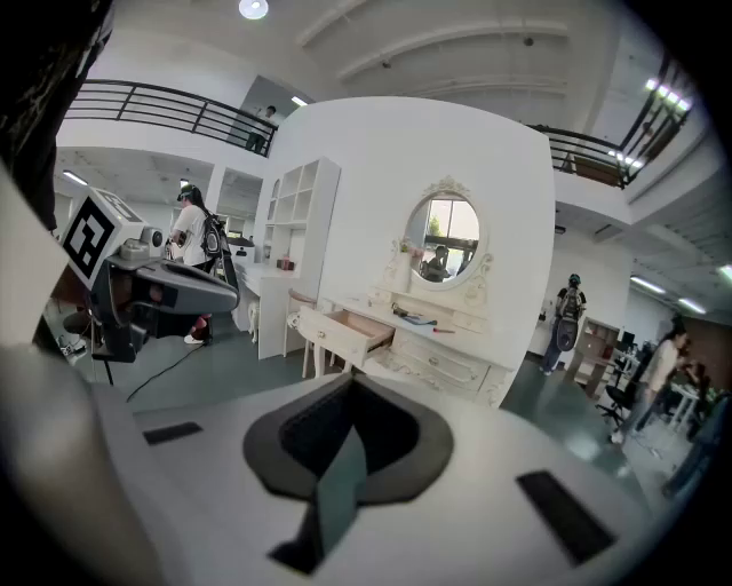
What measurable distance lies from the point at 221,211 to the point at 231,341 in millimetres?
2762

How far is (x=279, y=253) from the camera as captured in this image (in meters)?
1.987

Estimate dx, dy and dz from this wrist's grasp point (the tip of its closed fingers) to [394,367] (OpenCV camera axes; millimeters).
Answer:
(175, 296, 638)

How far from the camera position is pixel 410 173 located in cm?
106.1

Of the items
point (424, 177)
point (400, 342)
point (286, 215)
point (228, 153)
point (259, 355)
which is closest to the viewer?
point (400, 342)

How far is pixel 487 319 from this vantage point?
0.734m

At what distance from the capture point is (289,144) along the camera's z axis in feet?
7.265

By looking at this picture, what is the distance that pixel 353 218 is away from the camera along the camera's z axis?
142.7 centimetres

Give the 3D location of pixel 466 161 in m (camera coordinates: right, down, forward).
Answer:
(0.671, -0.803, 0.811)

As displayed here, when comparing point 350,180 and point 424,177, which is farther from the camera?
point 350,180

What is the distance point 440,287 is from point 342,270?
864 mm

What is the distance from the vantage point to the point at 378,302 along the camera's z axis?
3.368ft

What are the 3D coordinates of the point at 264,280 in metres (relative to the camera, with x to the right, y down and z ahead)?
(-0.740, -0.089, 1.286)

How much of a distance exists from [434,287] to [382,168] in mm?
1020

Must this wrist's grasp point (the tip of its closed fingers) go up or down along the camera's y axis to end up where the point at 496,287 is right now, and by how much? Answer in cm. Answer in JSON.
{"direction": "up", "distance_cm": 7.6}

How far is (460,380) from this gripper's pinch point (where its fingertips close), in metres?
0.662

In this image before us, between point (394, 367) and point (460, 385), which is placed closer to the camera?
point (460, 385)

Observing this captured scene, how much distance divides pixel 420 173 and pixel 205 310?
1344 mm

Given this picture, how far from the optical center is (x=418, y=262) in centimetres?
109.6

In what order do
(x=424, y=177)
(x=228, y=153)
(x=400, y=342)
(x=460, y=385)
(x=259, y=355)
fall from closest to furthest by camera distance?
(x=460, y=385)
(x=400, y=342)
(x=424, y=177)
(x=259, y=355)
(x=228, y=153)

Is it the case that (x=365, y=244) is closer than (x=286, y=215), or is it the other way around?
(x=365, y=244)

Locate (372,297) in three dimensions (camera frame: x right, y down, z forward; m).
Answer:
(0.100, 0.033, 1.147)

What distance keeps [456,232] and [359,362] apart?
0.916 meters

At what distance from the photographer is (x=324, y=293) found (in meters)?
1.715

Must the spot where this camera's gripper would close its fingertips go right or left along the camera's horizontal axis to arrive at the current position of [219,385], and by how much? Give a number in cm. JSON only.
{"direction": "left", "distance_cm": 99.7}

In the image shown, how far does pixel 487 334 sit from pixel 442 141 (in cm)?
124.8

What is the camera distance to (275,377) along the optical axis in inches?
48.82
